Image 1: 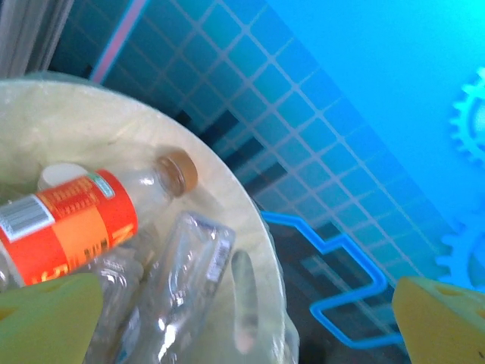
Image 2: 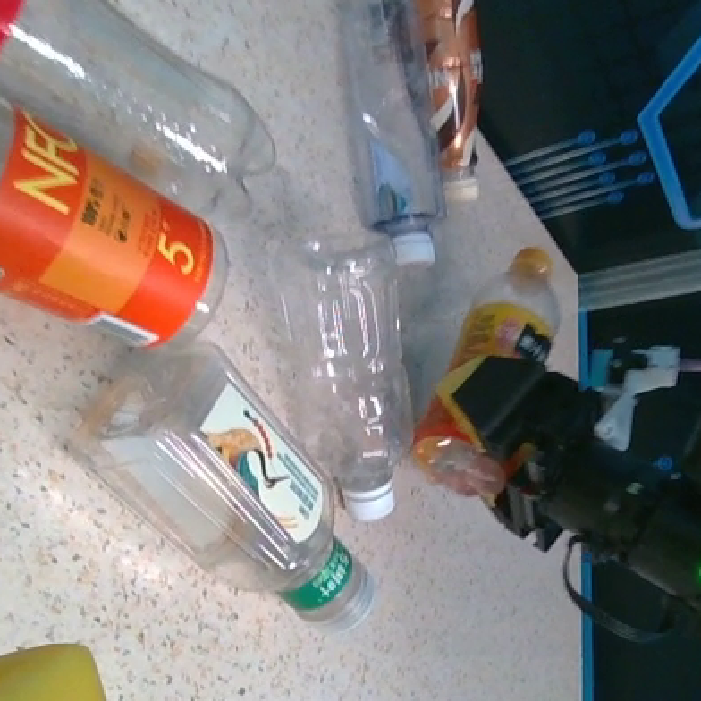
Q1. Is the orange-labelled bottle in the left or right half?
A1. right

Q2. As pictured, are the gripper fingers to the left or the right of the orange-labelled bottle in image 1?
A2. right

